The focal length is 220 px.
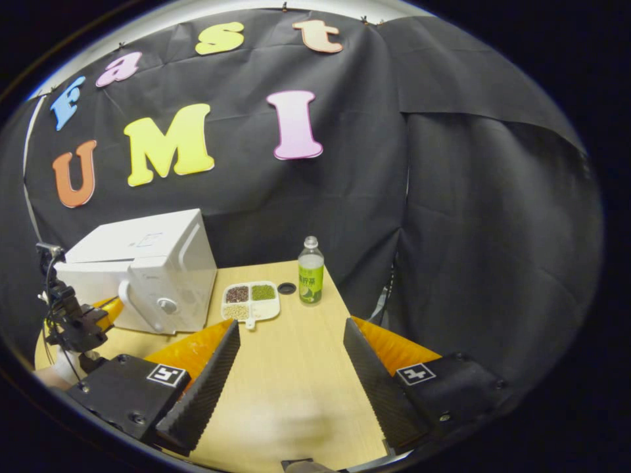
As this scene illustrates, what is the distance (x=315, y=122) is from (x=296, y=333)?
0.721 metres

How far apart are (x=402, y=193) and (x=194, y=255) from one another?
30.24 inches

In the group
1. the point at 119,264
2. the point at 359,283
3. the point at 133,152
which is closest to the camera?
the point at 119,264

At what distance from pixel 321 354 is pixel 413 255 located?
0.616 m

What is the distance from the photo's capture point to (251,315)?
469mm

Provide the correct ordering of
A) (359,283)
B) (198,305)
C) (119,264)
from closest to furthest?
(119,264) < (198,305) < (359,283)

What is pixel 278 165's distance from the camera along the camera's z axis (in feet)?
2.216

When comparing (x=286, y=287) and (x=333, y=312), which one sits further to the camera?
(x=286, y=287)

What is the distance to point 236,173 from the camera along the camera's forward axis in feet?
2.164

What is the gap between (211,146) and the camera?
60.2cm

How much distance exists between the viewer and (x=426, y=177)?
25.45 inches

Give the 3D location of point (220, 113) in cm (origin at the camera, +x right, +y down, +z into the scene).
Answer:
(-30.8, -49.6, 55.6)

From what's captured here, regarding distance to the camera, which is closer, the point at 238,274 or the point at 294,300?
the point at 294,300

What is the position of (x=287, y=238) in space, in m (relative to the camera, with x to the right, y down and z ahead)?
(-0.107, 0.010, 0.801)

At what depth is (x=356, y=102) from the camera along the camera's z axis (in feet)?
1.991

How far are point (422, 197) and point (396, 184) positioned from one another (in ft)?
0.414

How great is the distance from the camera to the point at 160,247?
0.331m

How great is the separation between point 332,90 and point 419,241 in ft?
2.333

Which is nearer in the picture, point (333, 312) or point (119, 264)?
point (119, 264)

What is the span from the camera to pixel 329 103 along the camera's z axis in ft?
1.954

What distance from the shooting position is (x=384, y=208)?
80.7 centimetres

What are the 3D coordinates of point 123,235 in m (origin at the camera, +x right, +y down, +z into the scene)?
(-0.500, -0.008, 0.378)

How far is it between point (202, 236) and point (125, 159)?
0.507 metres
